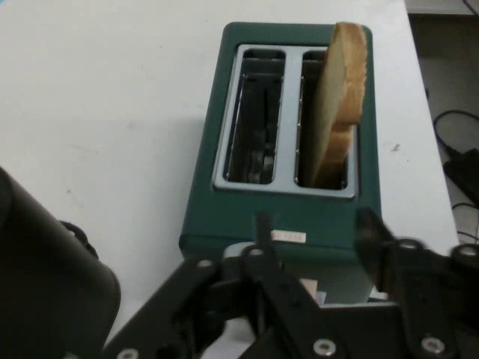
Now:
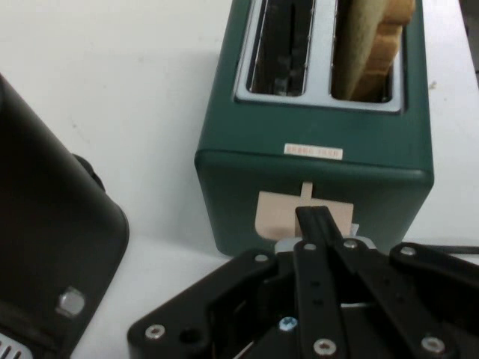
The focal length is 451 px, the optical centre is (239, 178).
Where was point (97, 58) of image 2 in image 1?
[90, 125]
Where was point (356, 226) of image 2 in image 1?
[324, 293]
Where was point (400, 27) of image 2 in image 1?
[351, 125]
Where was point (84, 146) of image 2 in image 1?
[78, 210]
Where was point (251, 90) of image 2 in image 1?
[227, 177]
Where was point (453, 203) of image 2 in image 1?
hidden
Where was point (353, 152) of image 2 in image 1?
[315, 236]
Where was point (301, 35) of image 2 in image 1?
[274, 112]
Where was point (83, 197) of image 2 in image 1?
[79, 270]
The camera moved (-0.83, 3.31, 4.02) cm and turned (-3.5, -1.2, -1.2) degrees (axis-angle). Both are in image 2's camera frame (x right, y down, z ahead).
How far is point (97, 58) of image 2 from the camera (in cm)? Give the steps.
Match in image 1: (90, 125)
Lens distortion: small
Without the rotation = (90, 125) rotated by (3.5, 1.2, 1.2) degrees = (101, 94)
Parallax in y = 94 - 58 = 36 px
Pixels from centre = 94 - 178 = -84 px
Depth = (focal length * move down - pixels from centre * move ahead) / parallax = (451 * 3.31 - (-84) * 4.02) / 36 = (1492.81 - (-337.68)) / 36 = 1830.49 / 36 = 50.8 cm
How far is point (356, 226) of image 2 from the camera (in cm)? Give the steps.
Match in image 1: (324, 293)
Lens distortion: small
Without the rotation = (324, 293) rotated by (3.5, 1.2, 1.2) degrees = (330, 266)
Parallax in y = 266 - 226 = 40 px
Pixels from centre = 266 - 178 = 88 px
Depth = (focal length * move down - pixels from centre * move ahead) / parallax = (451 * 3.31 - 88 * 4.02) / 40 = (1492.81 - 353.76) / 40 = 1139.05 / 40 = 28.5 cm
